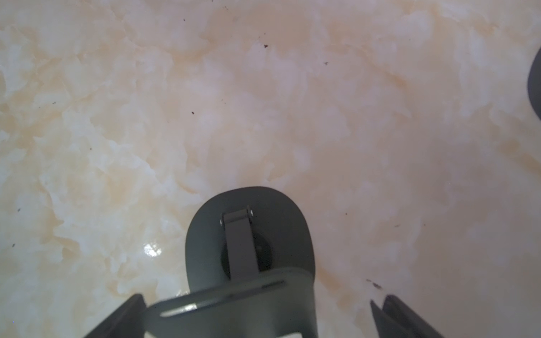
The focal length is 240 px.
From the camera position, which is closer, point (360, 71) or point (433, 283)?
point (433, 283)

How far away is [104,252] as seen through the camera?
158 mm

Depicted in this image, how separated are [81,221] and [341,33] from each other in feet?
0.749

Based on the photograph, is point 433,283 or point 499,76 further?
point 499,76

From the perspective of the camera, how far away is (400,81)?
17.3 cm

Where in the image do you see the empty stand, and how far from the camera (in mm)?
(282, 240), 154 mm

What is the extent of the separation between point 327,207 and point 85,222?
16.7cm

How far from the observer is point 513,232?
151 millimetres

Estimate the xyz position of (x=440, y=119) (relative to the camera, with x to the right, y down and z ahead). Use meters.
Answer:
(0.114, -0.031, 0.167)

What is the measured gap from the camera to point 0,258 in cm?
16.0

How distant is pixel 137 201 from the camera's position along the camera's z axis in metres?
0.164

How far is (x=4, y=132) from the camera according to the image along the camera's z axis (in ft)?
0.587

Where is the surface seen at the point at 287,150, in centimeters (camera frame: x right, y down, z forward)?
(1.1, -1.2, 16.7)

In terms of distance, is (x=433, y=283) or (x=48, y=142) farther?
(x=48, y=142)

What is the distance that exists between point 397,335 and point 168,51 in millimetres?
214

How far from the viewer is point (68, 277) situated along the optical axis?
15.6 cm

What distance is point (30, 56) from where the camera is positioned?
0.629ft

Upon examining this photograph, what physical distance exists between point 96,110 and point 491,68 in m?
0.287
